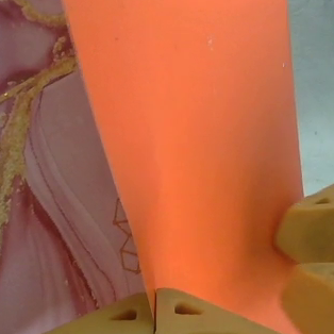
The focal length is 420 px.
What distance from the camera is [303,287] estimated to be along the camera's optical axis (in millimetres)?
112

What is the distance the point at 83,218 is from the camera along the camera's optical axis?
144 mm

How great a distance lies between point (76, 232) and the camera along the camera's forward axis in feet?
0.471

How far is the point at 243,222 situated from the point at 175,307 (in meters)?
0.064

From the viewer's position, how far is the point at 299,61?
291 mm

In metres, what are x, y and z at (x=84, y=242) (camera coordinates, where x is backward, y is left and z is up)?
(-0.145, 0.029, -0.026)

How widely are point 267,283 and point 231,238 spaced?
0.077 feet

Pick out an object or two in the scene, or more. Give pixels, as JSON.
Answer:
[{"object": "paper", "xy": [187, 97]}]

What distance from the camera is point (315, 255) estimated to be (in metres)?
0.146

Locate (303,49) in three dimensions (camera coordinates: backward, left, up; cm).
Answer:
(-29.4, -9.7, 8.3)

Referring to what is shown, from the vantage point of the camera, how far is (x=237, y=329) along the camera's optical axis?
0.073 metres

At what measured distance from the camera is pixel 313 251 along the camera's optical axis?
0.477ft

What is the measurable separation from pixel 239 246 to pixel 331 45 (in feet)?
0.782

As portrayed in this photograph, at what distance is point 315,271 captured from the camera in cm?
11.2
